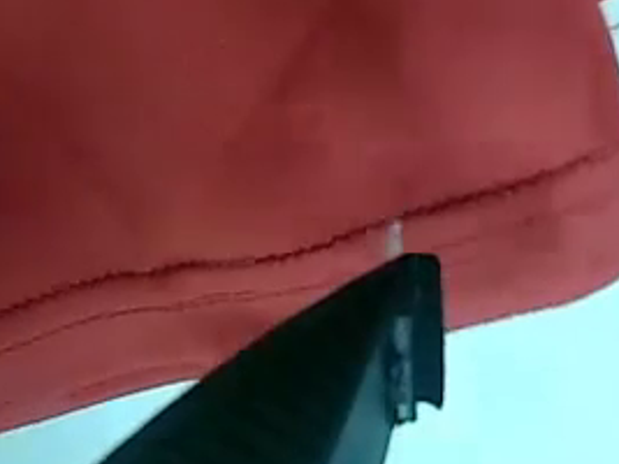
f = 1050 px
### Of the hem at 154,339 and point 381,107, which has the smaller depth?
Point 381,107.

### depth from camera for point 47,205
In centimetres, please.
Around 16.9cm.

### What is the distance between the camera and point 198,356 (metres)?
Around 0.183m.

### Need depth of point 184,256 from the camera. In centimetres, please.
Around 16.8cm.

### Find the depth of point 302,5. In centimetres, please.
Around 14.9cm.

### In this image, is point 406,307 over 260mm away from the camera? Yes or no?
No.

